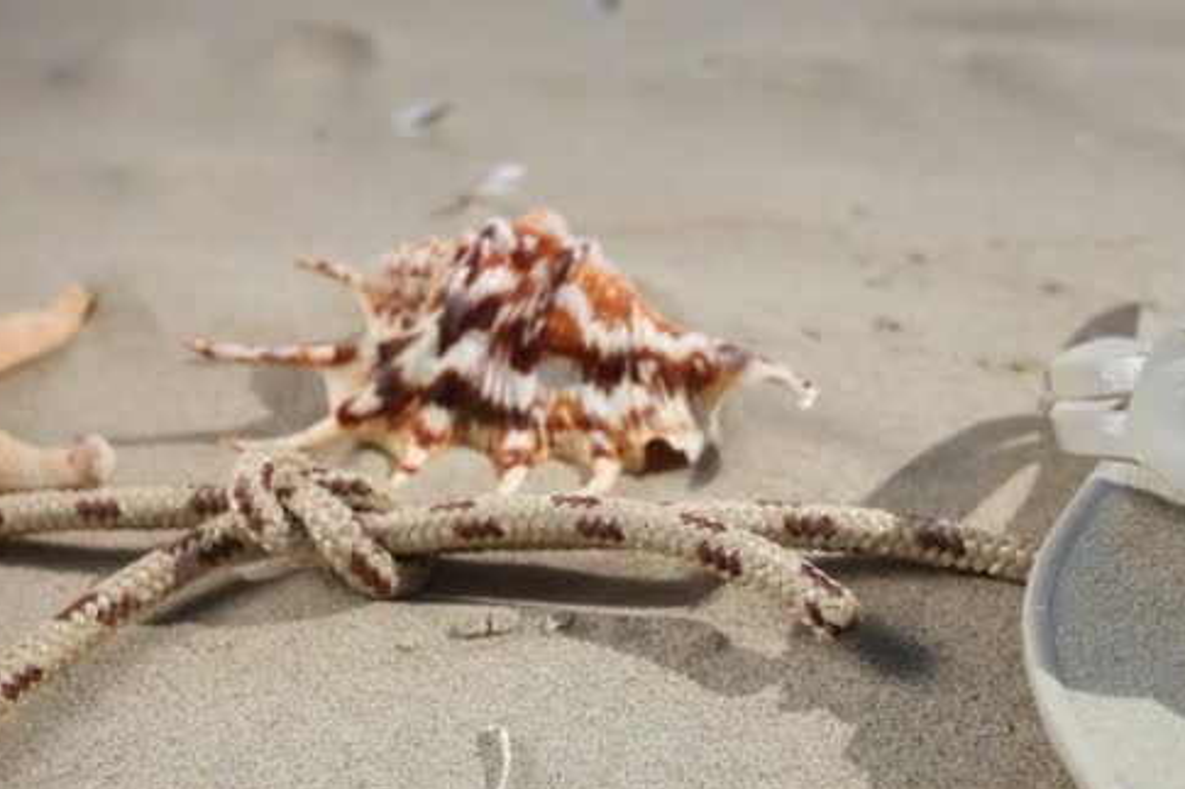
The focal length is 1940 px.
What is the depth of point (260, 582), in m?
0.39
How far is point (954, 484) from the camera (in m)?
0.41
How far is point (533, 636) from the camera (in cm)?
36.2
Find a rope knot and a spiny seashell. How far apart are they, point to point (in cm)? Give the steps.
Rope knot: at (318, 521), depth ≈ 36.5 cm
Spiny seashell: at (516, 357), depth ≈ 41.7 cm
Difference across the image ≈ 4.6 cm
Depth difference = 41.7 - 36.5 = 5.2 cm
Straight-line distance = √(difference across the image² + depth difference²) = √(4.6² + 5.2²) = 6.9 cm
